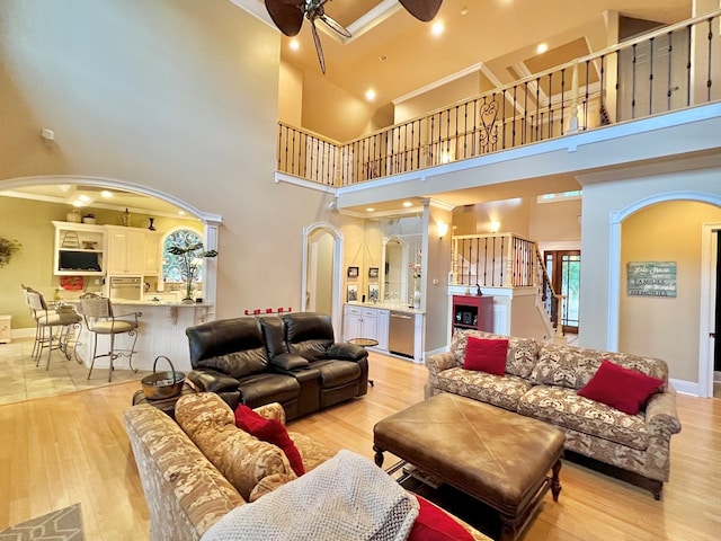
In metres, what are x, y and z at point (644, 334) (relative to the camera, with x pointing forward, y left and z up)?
(4.78, -4.17, -0.93)

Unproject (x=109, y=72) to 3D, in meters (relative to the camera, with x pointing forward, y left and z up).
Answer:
(4.27, 3.29, 2.59)

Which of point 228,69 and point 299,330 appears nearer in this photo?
point 299,330

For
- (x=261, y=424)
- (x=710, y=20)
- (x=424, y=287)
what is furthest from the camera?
(x=424, y=287)

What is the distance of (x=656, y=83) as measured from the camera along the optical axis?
5.09m

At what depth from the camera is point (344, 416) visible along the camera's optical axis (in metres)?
3.58

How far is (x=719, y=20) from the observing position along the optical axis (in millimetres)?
3977

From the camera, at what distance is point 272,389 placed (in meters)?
3.12

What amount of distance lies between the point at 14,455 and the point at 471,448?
3.64 m

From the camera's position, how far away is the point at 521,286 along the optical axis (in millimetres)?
6211

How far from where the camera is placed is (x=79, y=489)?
2.32m

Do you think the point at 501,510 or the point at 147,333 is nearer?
the point at 501,510

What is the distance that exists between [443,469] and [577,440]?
1.49 m

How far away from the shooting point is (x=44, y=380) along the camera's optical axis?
4.35 meters

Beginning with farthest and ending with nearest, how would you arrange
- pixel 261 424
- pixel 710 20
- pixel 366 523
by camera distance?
pixel 710 20
pixel 261 424
pixel 366 523

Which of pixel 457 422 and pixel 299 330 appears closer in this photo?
pixel 457 422

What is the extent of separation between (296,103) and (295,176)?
2.22 m

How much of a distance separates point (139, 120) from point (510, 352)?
18.6ft

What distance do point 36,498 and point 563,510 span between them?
3606 millimetres

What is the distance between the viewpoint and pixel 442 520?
956mm

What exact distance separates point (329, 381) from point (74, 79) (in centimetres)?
481

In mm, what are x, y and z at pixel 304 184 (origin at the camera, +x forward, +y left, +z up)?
(6387, 1093, 1689)

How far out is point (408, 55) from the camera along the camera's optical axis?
6.73m
